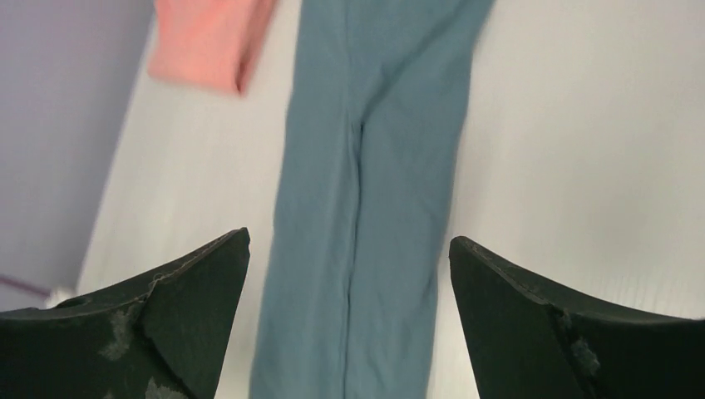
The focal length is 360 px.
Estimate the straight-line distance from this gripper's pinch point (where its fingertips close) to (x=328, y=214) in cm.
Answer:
30.6

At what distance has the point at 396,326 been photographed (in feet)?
1.296

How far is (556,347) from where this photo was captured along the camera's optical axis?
2.81 inches

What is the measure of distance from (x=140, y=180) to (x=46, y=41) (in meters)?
0.276

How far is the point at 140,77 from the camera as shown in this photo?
0.683 meters

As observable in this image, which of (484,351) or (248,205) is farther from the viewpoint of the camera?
(248,205)

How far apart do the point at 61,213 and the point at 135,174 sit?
184 mm

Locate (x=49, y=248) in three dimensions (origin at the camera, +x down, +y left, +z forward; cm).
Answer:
(9.0, 58.0, 67.5)

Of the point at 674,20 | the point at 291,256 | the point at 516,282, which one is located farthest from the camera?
the point at 291,256

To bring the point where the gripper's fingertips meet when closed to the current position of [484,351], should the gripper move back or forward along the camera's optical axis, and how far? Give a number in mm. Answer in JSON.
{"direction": "back", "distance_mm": 41}

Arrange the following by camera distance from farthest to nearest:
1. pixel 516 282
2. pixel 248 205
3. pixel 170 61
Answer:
1. pixel 170 61
2. pixel 248 205
3. pixel 516 282

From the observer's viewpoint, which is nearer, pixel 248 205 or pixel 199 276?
pixel 199 276

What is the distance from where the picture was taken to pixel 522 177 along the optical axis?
0.363 m

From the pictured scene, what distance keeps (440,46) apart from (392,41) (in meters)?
0.063

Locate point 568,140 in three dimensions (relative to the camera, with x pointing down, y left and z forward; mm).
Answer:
(-59, -210, 350)

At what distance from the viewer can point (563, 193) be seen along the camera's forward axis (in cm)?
34.5

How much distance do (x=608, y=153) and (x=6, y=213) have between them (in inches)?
34.67

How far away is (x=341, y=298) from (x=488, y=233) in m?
0.184

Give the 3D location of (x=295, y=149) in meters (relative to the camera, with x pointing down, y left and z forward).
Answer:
(-0.071, 0.081, 0.494)

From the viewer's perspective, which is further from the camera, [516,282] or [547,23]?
[547,23]

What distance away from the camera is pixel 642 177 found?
1.050 feet

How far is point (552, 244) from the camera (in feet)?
1.125

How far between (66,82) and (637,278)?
2.884ft

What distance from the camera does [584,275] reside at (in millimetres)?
328

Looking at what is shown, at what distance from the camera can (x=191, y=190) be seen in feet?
1.877

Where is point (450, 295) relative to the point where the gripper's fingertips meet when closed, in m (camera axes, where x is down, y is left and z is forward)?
(0.082, -0.103, 0.227)

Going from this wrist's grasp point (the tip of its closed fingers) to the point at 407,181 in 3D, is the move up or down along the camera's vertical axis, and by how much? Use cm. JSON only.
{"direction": "up", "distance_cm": 3.9}
